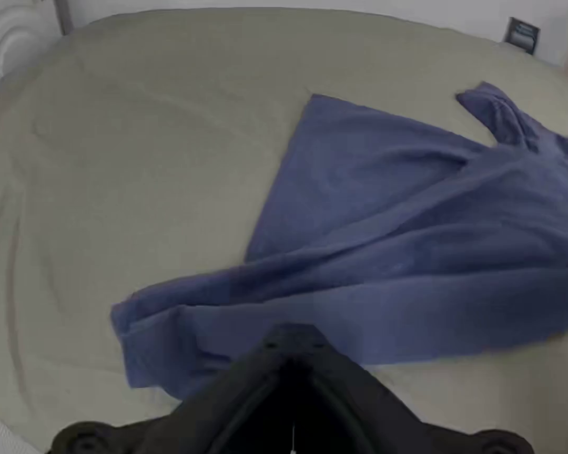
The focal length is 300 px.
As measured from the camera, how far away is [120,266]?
8.37 inches

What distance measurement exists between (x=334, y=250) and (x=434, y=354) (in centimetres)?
10.1

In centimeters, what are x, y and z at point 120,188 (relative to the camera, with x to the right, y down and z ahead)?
(-16.0, -3.5, 26.2)

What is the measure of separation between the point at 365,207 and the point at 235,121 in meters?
0.184

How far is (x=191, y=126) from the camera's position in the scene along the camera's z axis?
323mm

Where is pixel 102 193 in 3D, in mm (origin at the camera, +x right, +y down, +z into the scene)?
(-179, -30, 259)

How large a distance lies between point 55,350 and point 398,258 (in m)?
0.264

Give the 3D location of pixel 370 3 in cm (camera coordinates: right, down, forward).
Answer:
(29.7, -77.7, 81.3)

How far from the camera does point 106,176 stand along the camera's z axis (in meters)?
0.274

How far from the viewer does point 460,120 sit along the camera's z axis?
1.150ft

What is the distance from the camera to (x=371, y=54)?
494mm

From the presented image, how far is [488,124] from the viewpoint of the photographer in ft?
1.133

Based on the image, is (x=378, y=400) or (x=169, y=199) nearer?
(x=378, y=400)

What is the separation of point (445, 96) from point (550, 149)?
187 millimetres

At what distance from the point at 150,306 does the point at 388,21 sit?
96.2cm

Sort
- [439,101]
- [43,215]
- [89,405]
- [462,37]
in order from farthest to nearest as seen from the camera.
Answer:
[462,37] → [439,101] → [43,215] → [89,405]

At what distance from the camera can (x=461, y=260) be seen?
20.3 centimetres

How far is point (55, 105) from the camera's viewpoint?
38.2 centimetres

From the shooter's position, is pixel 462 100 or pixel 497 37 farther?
pixel 497 37

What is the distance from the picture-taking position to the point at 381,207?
24.7cm

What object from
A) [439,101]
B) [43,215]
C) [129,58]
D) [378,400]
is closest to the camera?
[378,400]

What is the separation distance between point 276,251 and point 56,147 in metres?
0.328

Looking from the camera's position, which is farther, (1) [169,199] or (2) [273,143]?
(2) [273,143]
